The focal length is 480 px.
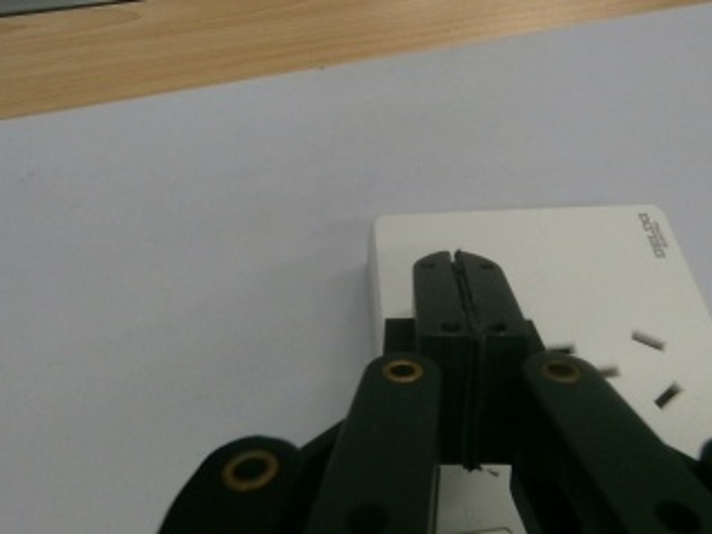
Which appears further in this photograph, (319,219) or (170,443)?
(319,219)

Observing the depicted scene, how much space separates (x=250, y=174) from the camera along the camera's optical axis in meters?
0.172

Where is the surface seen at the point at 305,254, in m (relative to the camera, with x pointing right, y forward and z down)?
(-0.015, 0.156, -0.004)

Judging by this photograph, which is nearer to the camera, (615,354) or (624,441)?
(624,441)

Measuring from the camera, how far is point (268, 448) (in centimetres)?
6.2

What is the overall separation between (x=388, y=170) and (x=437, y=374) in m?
0.115

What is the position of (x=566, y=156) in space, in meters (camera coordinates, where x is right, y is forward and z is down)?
(0.080, 0.175, -0.042)

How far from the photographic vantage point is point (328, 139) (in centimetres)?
18.1

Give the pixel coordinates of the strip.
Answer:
(566, 352)

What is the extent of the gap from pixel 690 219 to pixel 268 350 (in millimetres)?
151

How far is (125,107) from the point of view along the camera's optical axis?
0.616 feet

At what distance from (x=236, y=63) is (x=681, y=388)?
0.222m

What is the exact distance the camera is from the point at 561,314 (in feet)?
0.382

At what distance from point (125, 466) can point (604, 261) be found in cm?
13.4

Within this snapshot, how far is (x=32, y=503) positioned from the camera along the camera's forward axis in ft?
0.402

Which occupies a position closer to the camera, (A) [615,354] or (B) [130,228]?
(A) [615,354]

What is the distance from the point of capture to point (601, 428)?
0.058 m

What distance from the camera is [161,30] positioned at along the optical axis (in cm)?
24.5
